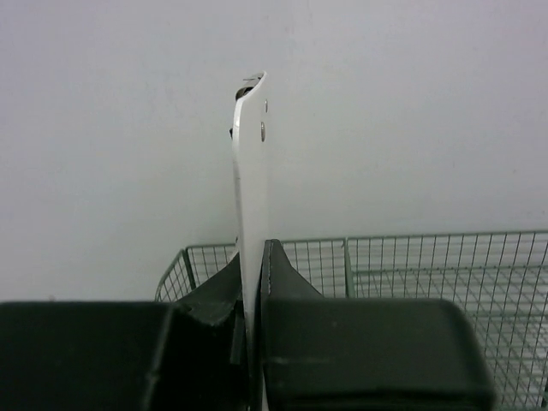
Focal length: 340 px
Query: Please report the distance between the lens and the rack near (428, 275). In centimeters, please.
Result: 35.2 cm
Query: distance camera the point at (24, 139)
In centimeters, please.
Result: 34.1 cm
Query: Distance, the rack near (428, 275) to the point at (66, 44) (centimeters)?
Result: 42.0 cm
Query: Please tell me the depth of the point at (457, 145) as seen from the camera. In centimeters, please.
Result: 31.2 cm
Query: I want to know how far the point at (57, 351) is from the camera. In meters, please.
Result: 0.031 m
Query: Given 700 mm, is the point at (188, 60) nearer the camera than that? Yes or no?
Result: yes
